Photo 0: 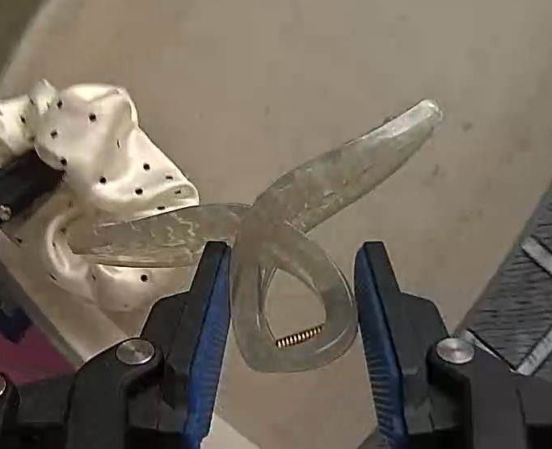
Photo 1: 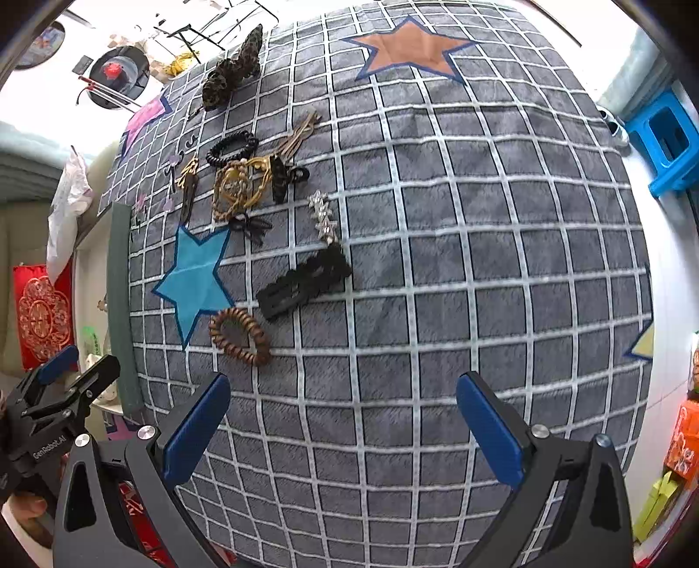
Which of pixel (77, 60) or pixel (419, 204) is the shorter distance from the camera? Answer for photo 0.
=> Comparing how far pixel (77, 60) and pixel (419, 204) are from the camera, the nearer is pixel (419, 204).
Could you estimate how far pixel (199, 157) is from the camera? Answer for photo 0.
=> The z-distance from the camera to pixel (199, 157) is 18.6 cm.
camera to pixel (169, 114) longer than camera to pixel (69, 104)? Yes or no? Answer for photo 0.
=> Yes
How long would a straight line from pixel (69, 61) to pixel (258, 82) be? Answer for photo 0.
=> Pixel (69, 61) and pixel (258, 82) are 9.6 cm apart.
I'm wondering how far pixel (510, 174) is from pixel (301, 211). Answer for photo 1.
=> The direct distance between pixel (301, 211) and pixel (510, 174) works out to 17.1 cm.
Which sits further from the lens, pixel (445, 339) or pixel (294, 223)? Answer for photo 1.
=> Comparing pixel (294, 223) with pixel (445, 339), the object at greater depth is pixel (294, 223).
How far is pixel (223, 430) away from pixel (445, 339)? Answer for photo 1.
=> The distance from pixel (223, 430) to pixel (445, 339) is 21.9 cm.
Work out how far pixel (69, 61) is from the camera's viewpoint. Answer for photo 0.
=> The depth of pixel (69, 61) is 20.6 cm.
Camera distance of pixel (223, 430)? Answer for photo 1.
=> The range from the camera to pixel (223, 430) is 22.3 cm.
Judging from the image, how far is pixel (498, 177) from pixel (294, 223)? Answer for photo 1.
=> The distance from pixel (498, 177) to pixel (294, 223) is 16.7 cm.
